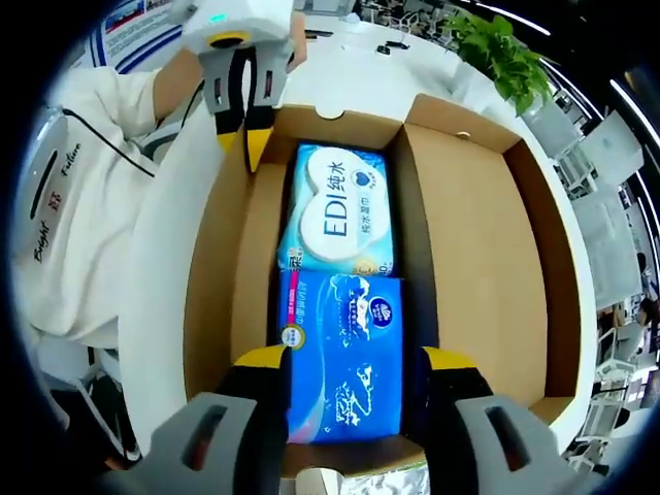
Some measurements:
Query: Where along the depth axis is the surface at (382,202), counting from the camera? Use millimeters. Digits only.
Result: 184
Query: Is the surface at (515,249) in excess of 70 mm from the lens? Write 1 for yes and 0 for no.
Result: 1
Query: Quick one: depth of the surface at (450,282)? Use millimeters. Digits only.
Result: 136
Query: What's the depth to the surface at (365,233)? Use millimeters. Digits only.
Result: 170
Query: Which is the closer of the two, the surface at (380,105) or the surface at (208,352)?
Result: surface at (208,352)
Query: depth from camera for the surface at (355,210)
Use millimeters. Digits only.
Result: 174
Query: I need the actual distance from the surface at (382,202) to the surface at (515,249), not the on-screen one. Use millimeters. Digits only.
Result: 134
